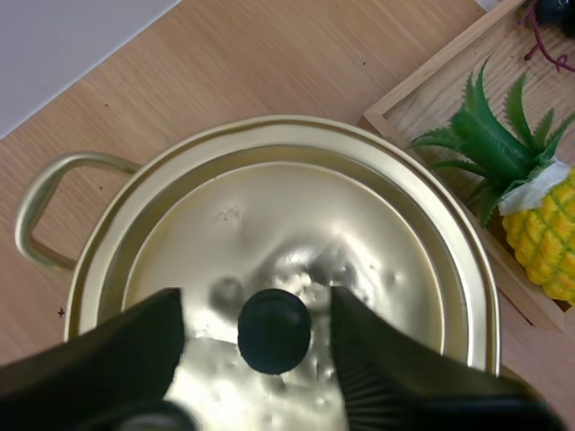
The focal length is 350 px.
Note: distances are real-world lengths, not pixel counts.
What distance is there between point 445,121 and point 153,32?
0.201 m

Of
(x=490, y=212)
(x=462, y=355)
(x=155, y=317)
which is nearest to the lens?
(x=155, y=317)

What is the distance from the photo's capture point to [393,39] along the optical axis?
0.233 metres

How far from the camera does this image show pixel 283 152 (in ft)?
0.487

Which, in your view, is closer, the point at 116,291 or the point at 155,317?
the point at 155,317

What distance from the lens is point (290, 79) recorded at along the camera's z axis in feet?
0.753

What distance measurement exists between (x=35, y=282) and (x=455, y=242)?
23.9 cm

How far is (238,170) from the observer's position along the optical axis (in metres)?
0.149

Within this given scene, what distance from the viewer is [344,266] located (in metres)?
0.140

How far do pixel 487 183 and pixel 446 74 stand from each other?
82mm

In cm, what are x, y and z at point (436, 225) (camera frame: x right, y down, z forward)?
(5.8, 0.5, 14.2)

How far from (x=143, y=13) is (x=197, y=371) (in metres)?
0.229

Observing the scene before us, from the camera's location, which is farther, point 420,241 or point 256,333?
point 420,241

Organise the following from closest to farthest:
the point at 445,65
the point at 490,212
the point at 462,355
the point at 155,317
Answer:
the point at 155,317 → the point at 462,355 → the point at 490,212 → the point at 445,65

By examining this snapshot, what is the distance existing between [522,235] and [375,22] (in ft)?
0.540

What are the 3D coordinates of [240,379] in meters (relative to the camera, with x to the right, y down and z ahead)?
(-0.020, 0.062, 0.132)

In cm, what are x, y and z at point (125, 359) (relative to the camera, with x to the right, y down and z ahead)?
(-4.1, 3.5, 8.3)

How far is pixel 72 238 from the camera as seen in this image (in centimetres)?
21.7

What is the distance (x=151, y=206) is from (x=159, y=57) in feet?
0.460

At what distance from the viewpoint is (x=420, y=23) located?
0.768 feet

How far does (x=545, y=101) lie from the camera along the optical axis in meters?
0.216

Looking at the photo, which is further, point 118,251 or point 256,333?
point 118,251

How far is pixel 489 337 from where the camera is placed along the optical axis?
0.134 meters
